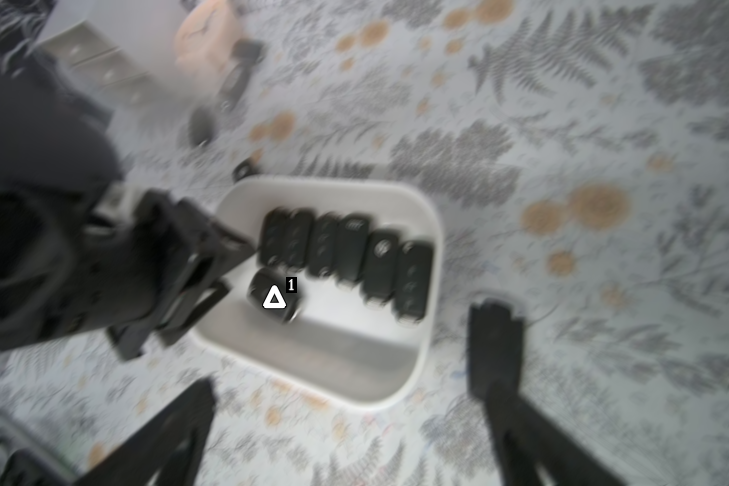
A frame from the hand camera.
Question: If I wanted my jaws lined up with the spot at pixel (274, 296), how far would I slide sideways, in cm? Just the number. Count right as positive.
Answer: -8.3

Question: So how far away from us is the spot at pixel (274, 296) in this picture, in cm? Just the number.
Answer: 30.5

